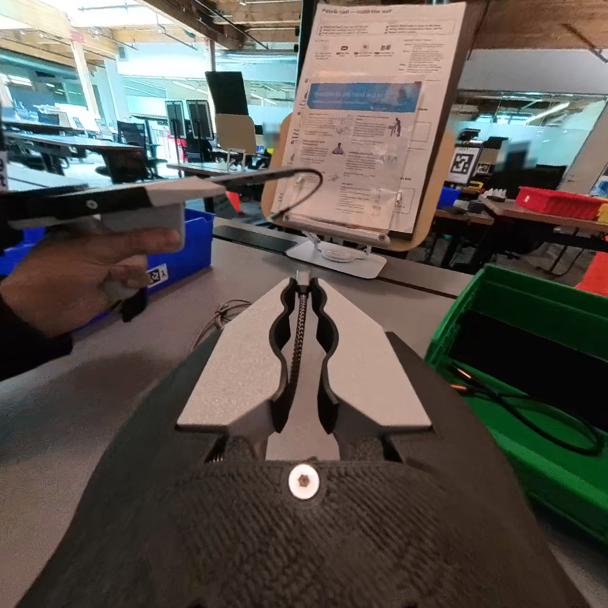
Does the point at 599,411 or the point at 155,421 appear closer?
the point at 155,421

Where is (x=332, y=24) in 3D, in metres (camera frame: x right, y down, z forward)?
(0.059, -0.567, 0.517)

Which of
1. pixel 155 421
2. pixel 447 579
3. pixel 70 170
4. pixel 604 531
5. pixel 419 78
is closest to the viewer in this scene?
pixel 447 579

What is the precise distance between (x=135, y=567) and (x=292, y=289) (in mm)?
99

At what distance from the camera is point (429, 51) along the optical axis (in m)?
0.47

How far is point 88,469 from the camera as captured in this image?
19.7 cm

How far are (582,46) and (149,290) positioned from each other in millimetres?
8161

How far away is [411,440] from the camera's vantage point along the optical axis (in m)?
0.06

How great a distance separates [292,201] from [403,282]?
0.29 meters

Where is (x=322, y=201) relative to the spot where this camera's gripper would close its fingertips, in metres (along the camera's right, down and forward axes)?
(0.037, -0.189, 0.352)

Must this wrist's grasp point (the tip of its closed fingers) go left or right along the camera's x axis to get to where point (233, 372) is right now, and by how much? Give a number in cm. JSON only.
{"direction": "left", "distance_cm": 2.1}

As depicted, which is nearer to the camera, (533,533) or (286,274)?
(533,533)

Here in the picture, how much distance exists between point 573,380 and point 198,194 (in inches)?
16.39

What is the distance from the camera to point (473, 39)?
4.85 m

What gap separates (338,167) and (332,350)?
0.50 meters

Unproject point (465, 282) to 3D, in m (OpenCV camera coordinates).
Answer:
(0.373, -0.050, 0.591)

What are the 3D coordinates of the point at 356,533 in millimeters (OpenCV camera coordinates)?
(9, 39, 43)

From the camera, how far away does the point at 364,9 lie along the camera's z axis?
1.658 ft

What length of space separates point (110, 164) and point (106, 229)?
3.79 metres

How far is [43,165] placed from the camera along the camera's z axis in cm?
315.3

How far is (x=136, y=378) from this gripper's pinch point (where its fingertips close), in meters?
0.24

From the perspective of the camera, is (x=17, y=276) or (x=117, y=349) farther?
(x=117, y=349)

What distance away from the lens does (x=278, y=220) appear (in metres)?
0.53

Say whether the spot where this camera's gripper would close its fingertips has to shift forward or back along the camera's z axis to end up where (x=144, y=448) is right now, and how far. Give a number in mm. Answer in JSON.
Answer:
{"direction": "back", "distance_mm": 94}

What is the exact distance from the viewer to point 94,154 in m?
4.06

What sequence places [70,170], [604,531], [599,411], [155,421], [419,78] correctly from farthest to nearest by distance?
[70,170], [419,78], [599,411], [604,531], [155,421]

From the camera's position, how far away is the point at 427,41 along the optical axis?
1.564ft
